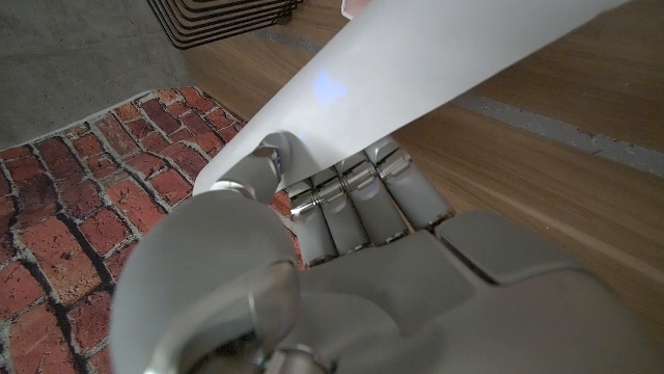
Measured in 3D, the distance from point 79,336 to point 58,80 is 67.4 centimetres.
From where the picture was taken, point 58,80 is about 64.4 centimetres away.
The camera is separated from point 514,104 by 27.2 centimetres.
